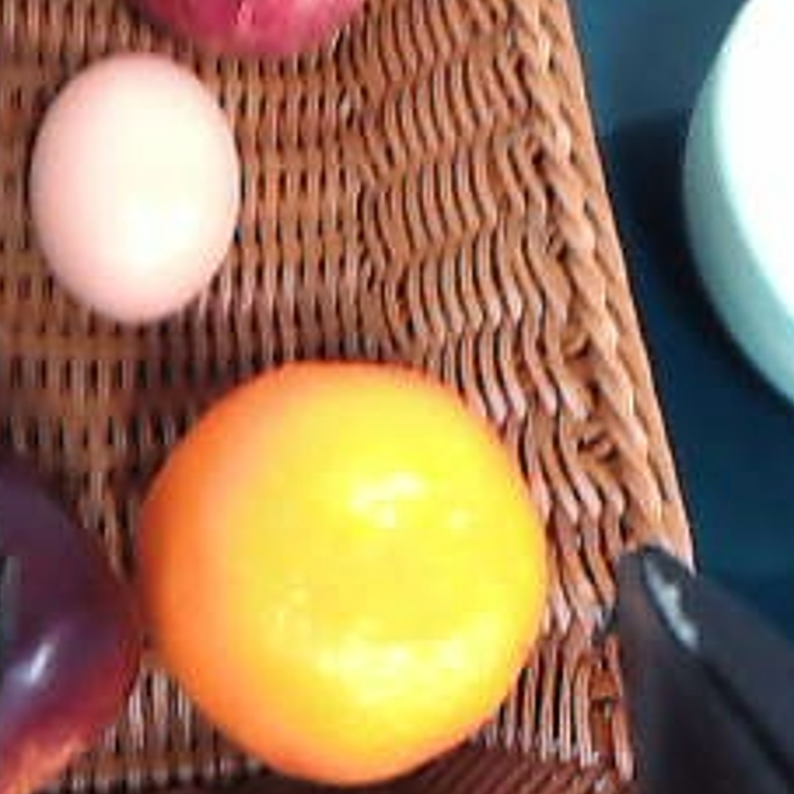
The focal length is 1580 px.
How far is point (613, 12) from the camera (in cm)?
44.0
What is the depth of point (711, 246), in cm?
37.2
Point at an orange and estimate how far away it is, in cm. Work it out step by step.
Pixel: (341, 550)
Endpoints: (200, 422), (489, 711)
Size in pixels = sqrt((489 - 200)**2 + (711 - 422)**2) = 409 px
Actual size ~ 7.4 cm
Depth = focal length * actual size / size in pixels = 1580 * 7.4 / 409 = 28.6 cm
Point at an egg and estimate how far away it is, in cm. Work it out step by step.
Pixel: (131, 183)
Endpoints: (134, 54), (134, 323)
Size in pixels = 323 - 54 = 269 px
Actual size ~ 5.9 cm
Depth = focal length * actual size / size in pixels = 1580 * 5.9 / 269 = 34.7 cm
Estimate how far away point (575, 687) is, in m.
0.312
